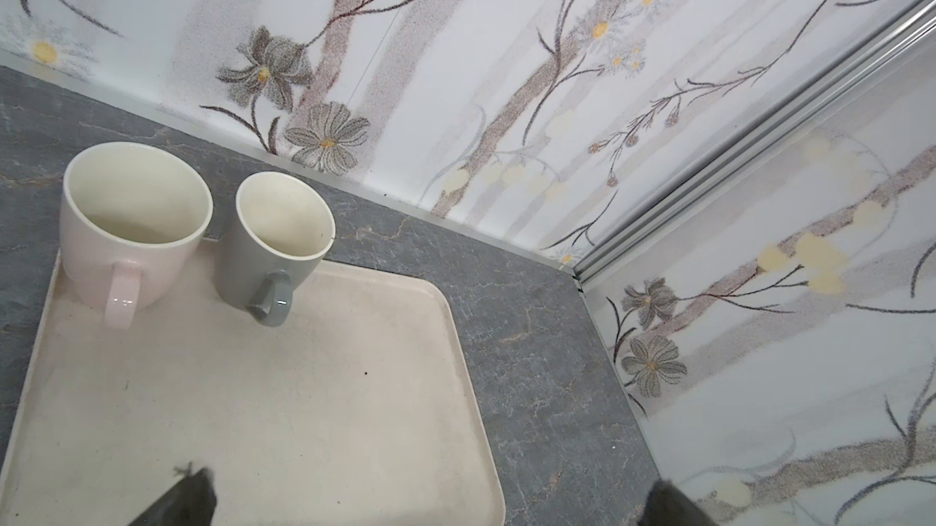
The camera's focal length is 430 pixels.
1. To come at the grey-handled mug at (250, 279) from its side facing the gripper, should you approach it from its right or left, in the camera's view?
right
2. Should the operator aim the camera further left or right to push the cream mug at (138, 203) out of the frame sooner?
right
